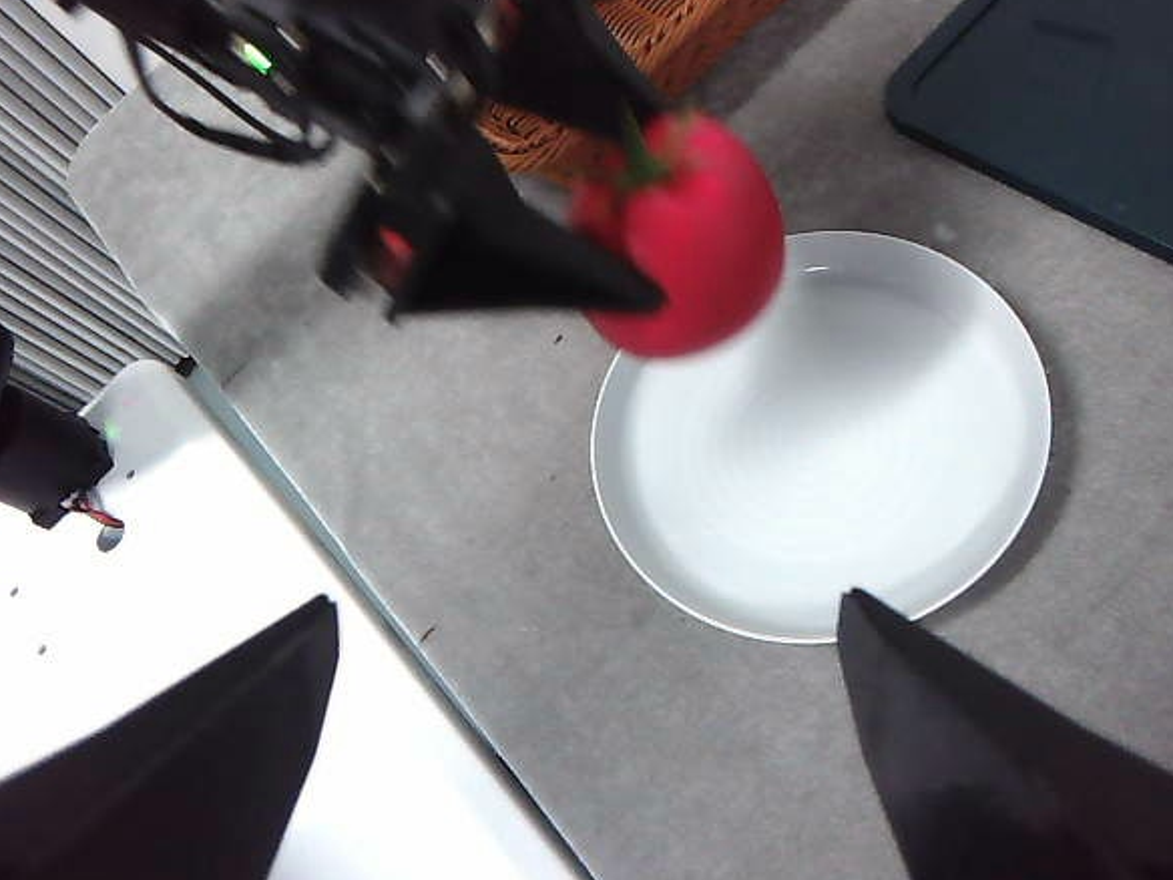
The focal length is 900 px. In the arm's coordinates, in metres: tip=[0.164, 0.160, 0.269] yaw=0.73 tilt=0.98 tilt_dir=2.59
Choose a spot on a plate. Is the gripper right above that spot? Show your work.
Plate: pixel (876, 469)
Going straight down, the gripper lands at: (864, 833)
Gap right in the picture ≈ 0.027 m
Gap up in the picture ≈ 0.132 m
Picture right, in the arm's axes = (cos(yaw), sin(yaw)) = (cos(0.73), sin(0.73)) = (0.745, 0.667)
Picture up, in the arm's axes = (-sin(yaw), cos(yaw)) = (-0.667, 0.745)
Move = gap right * picture right + gap up * picture up = 0.027 * (0.745, 0.667) + 0.132 * (-0.667, 0.745) = (-0.068, 0.116) m
Target = tip + move = (0.164, 0.160) + (-0.068, 0.116) = (0.096, 0.276) m
Length of the move = sqrt((-0.068)^2 + 0.116^2) = 0.134 m
Lined up (within 0.02 m)? 0.134 >= 0.02, so no
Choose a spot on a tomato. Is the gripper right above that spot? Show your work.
Tomato: pixel (689, 234)
Going straight down, the gripper lands at: (864, 833)
Gap right in the picture ≈ -0.006 m
Gap up in the picture ≈ 0.148 m
Picture right, in the arm's axes = (cos(yaw), sin(yaw)) = (cos(0.73), sin(0.73)) = (0.745, 0.667)
Picture up, in the arm's axes = (-sin(yaw), cos(yaw)) = (-0.667, 0.745)
Move = gap right * picture right + gap up * picture up = -0.006 * (0.745, 0.667) + 0.148 * (-0.667, 0.745) = (-0.103, 0.106) m
Target = tip + move = (0.164, 0.160) + (-0.103, 0.106) = (0.061, 0.266) m
Length of the move = sqrt((-0.103)^2 + 0.106^2) = 0.148 m
Lined up (within 0.02 m)? 0.148 >= 0.02, so no
